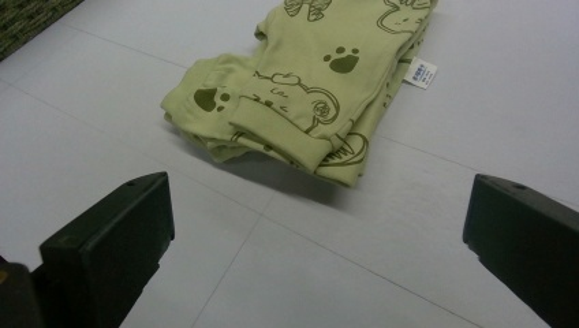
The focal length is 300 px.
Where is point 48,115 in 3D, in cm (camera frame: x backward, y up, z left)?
(-26.9, 4.4, 22.0)

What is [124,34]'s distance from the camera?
0.319 metres

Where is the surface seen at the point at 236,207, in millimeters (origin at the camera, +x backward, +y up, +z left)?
(-204, -30, 36)

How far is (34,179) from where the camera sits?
234 millimetres

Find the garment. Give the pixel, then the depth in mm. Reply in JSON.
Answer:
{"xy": [307, 82], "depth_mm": 216}

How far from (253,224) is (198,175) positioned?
2.31 inches

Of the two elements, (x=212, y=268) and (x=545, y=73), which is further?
(x=545, y=73)

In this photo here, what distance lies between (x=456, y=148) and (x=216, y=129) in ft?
0.551

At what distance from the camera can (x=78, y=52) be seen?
1.023 ft

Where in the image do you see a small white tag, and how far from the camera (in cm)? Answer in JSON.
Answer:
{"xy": [419, 73], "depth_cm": 24.2}

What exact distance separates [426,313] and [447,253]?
0.037m

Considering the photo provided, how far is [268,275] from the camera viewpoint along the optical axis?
17.8 centimetres

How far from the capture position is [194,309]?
0.173 metres

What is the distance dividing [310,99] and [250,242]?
104mm

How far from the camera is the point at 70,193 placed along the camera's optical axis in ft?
0.734

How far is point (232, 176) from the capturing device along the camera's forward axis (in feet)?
0.707

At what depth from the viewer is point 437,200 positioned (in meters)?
0.190

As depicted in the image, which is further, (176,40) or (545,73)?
(176,40)

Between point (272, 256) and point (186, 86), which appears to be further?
point (186, 86)
